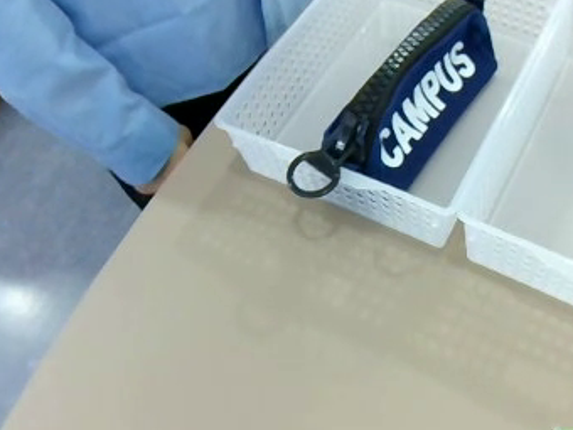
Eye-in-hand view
Is point (68, 250) more than 4100 mm from where the picture was taken?
Answer: No.
Is point (9, 400) more than 3300 mm from where the picture was taken?
Answer: No.
Is point (428, 403) more than 220 mm from where the picture was taken?
Answer: Yes.
Is point (88, 19) more than 370 mm from where the picture was taken?
Answer: Yes.
Is point (24, 181) more than 1000 mm from where the picture was taken?
Answer: Yes.
